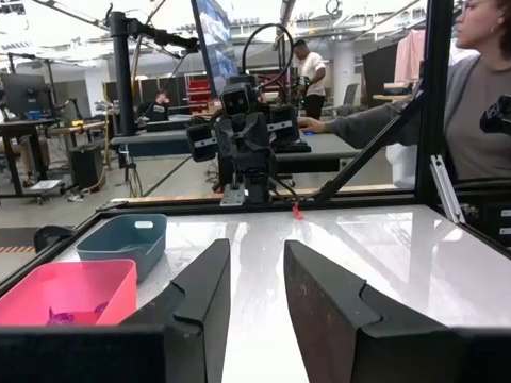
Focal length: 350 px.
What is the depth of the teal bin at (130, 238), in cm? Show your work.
True span ≈ 11.8 cm
Edge pixels: (99, 228), (163, 253)
Apparent span = √((163 - 99)² + (253 - 228)²) = 69 px
Distance from the camera = focal length · true span / apparent span = 350 · 11.8 / 69 = 59.9 cm
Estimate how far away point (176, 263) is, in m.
0.55
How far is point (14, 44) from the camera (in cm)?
496.5
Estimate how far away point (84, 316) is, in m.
0.42
